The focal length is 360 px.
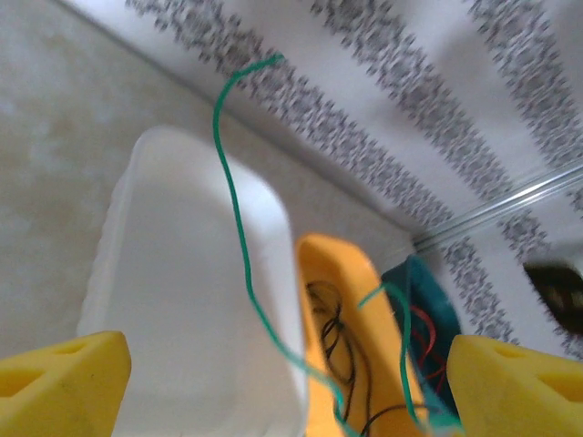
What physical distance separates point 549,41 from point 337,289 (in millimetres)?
443

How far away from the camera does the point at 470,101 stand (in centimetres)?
55.2

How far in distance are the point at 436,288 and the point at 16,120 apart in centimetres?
60.6

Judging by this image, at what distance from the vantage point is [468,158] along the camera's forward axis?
2.176ft

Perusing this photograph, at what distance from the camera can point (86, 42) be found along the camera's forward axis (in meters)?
0.361

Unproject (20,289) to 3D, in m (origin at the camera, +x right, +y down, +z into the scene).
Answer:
(-0.165, 0.042, 0.220)

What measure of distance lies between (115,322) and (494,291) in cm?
74.7

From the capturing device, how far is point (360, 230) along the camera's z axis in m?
0.644

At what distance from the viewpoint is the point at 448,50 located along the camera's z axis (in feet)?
1.562

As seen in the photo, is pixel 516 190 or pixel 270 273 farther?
pixel 516 190

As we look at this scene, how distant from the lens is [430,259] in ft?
2.844

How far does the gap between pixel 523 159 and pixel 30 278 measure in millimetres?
783

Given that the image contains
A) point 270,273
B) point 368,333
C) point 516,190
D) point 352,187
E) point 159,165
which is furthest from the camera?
point 516,190

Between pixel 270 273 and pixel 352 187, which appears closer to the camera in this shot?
pixel 270 273

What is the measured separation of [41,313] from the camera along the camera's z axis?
0.222 metres

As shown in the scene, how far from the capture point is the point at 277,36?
1.419ft

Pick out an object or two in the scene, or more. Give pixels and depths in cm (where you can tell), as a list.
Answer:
- green cable (240, 237)
- teal tray (435, 300): 61.6 cm
- orange tray (319, 273): 45.1 cm

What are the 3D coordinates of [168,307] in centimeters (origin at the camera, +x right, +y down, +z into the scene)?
(-9.4, 6.9, 28.8)
